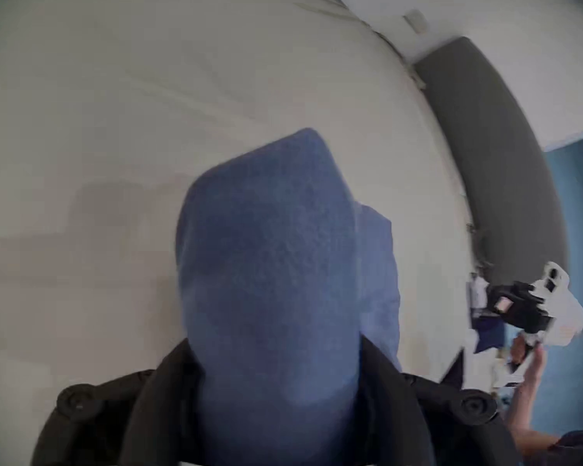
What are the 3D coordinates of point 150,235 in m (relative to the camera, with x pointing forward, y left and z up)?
(0.114, 0.083, -0.002)

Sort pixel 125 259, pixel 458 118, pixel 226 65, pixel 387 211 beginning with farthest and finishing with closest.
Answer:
pixel 458 118, pixel 387 211, pixel 226 65, pixel 125 259

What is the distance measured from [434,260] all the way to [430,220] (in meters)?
0.08

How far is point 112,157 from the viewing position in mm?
103

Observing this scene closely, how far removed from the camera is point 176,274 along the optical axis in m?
0.12

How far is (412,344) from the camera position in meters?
0.27

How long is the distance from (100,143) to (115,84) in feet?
0.18

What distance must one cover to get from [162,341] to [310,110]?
0.26m

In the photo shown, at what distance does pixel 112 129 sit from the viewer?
103mm

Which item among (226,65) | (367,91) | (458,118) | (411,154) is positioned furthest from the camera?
(458,118)

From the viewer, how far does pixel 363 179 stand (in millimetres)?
258

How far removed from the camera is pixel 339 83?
0.30 meters

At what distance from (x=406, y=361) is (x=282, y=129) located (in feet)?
1.09

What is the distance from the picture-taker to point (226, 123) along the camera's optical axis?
0.16 metres

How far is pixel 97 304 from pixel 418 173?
530 mm

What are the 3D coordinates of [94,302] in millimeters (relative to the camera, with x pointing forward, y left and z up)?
(86, 108, -40)

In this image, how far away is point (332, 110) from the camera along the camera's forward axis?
25.7 cm

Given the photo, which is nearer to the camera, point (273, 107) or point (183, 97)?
point (183, 97)

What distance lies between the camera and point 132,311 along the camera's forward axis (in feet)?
0.33

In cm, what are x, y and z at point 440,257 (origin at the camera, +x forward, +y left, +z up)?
(40.2, -31.8, -5.3)

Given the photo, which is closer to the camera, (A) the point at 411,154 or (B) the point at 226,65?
(B) the point at 226,65

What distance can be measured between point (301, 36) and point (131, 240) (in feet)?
1.29

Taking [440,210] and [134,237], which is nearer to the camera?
[134,237]
